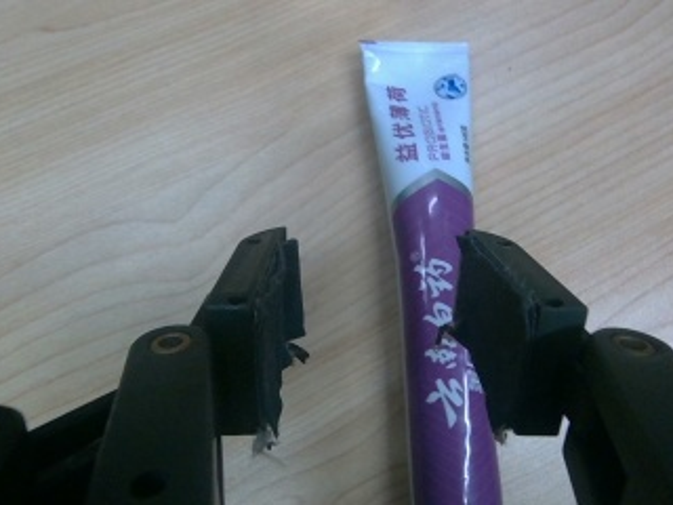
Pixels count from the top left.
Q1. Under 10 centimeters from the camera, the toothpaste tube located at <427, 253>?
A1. No

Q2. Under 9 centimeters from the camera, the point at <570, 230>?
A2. No

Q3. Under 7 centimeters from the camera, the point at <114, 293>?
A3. No

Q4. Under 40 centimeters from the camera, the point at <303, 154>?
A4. Yes

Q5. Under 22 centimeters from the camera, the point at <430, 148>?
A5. Yes

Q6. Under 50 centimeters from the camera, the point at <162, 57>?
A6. Yes

